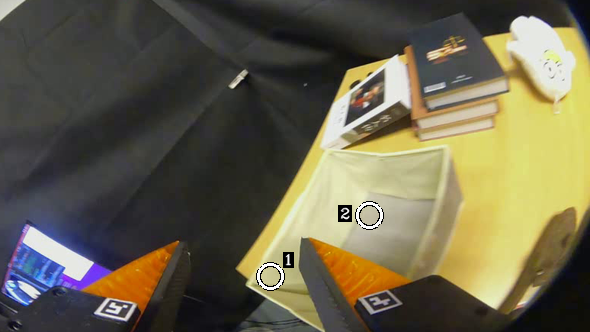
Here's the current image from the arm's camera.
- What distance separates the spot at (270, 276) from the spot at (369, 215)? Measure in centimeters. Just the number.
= 21.0
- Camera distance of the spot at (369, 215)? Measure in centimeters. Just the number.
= 43.3
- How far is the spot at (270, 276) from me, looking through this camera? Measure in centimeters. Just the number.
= 33.6
